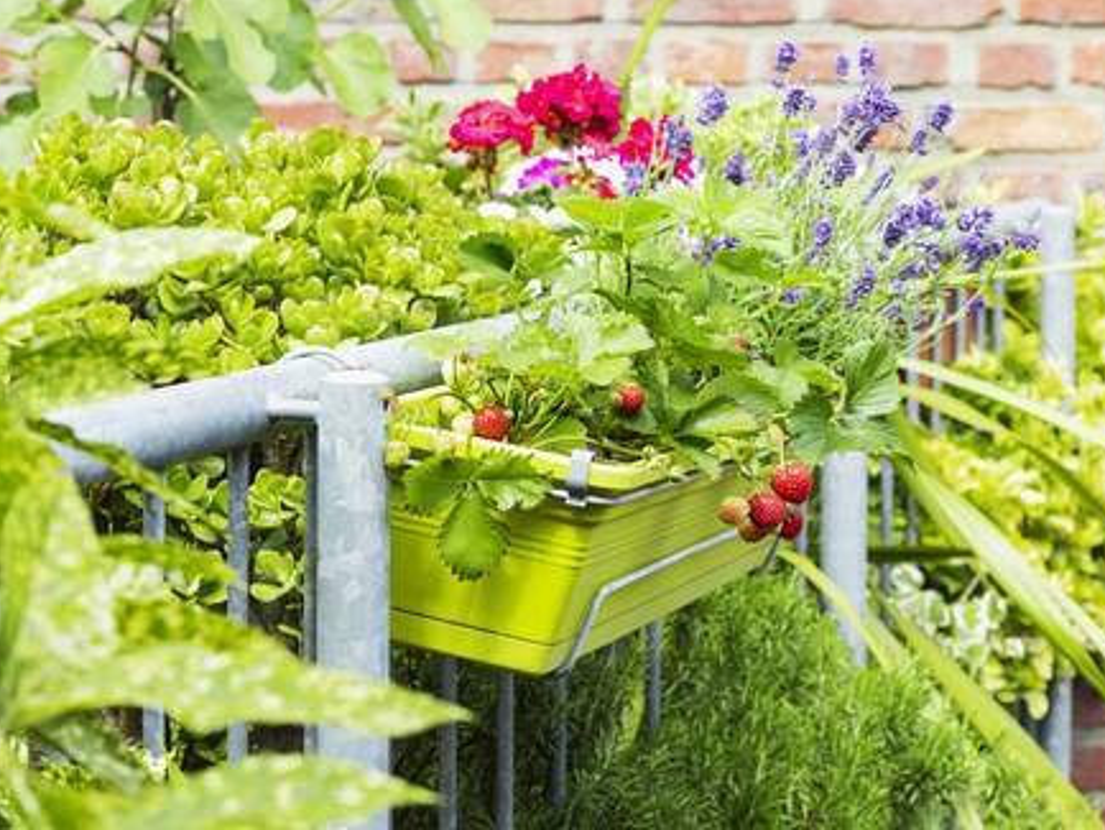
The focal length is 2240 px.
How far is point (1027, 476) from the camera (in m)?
3.10
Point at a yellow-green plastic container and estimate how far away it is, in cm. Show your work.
Position in the image: (562, 568)
Opposite edges: (391, 606), (766, 542)
Size in pixels = √((766 - 391)² + (606 - 542)²) = 380 px
Real size ≈ 30.4 cm
Depth = focal length × real size / size in pixels = 2240 × 30.4 / 380 = 179.2 cm
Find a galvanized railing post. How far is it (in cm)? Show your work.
Position in the image: (1062, 353)
Opposite edges: (1052, 205), (1062, 772)
Size in pixels = √((1062 - 1052)² + (772 - 205)²) = 567 px
Real size ≈ 81.6 cm
Depth = focal length × real size / size in pixels = 2240 × 81.6 / 567 = 322.4 cm
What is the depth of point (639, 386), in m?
1.83
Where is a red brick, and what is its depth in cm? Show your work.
Position in the image: (1029, 128)
Opposite edges: (955, 126), (1098, 128)
Size in pixels = √((1098 - 955)² + (128 - 126)²) = 143 px
Real size ≈ 21.7 cm
Depth = focal length × real size / size in pixels = 2240 × 21.7 / 143 = 339.9 cm
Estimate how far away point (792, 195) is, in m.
2.14
